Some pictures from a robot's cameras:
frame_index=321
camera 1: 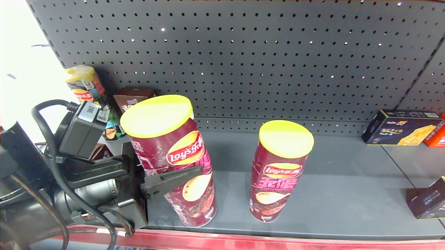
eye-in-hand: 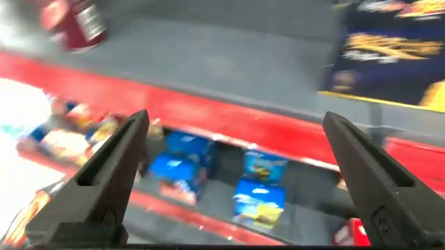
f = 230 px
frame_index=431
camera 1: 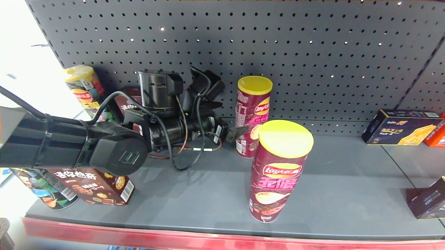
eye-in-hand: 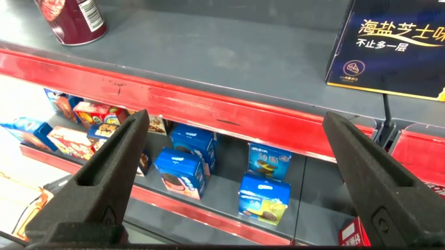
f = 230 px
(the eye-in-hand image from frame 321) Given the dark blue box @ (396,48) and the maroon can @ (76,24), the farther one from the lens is the maroon can.
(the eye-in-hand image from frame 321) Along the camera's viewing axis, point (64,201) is 70 mm out.
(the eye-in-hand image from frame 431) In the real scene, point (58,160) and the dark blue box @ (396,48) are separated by 787 mm, point to point.
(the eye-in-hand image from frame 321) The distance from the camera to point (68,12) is 264 mm.
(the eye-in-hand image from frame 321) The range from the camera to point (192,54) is 285 mm.
